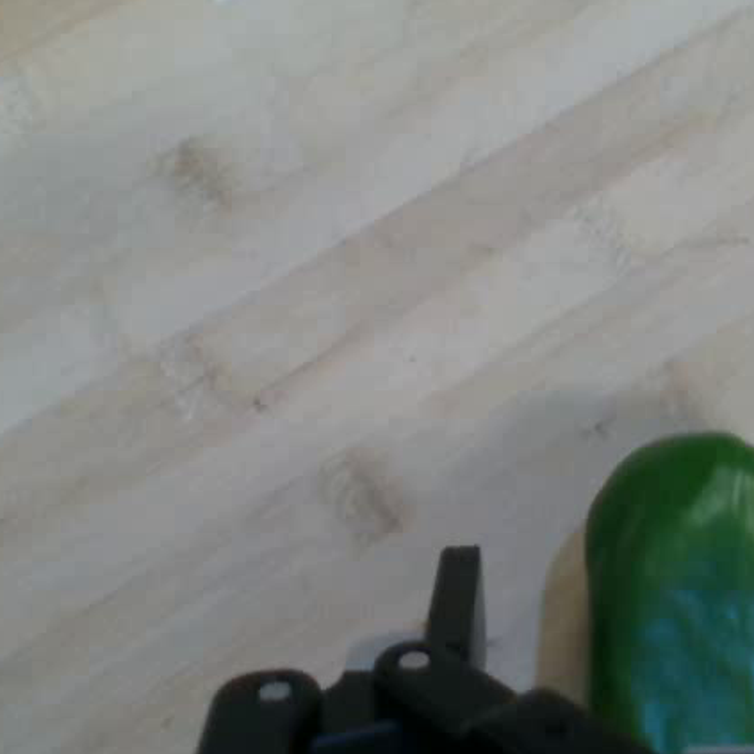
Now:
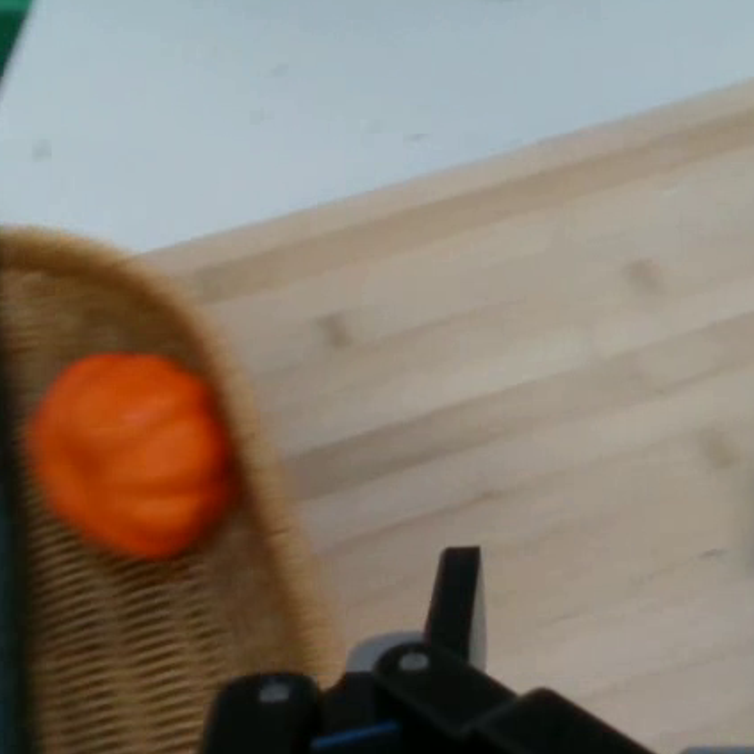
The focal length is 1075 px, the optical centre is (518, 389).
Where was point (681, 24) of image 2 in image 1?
out of view
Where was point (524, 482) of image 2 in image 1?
[11, 647]
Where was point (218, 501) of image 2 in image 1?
out of view
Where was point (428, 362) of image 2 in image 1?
out of view
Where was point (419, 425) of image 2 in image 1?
out of view
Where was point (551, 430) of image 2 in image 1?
[53, 525]
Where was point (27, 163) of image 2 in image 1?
out of view
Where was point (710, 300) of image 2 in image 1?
[324, 201]
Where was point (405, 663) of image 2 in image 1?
on the gripper
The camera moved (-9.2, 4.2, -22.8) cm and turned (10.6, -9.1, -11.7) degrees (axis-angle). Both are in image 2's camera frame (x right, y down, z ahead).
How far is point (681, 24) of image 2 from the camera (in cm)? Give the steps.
Match in image 1: out of view, so can't triangulate
Depth ≈ 63.7 cm
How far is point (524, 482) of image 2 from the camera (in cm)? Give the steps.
Match in image 1: (11, 647)
Lens distortion: small
Corrected for the turn = (11, 647) rotated by (-10.6, 9.1, 11.7) degrees = (125, 751)
Shift in x = 125 - 524 = -399 px
Pixels from centre = 125 - 518 = -393 px
Depth = (focal length × move right - pixels from centre × move ahead) / shift = (1075 × (-9.2) - (-393) × (-22.8)) / (-399) = (-9890 - 8960.4) / (-399) = -18850.4 / (-399) = 47.2 cm
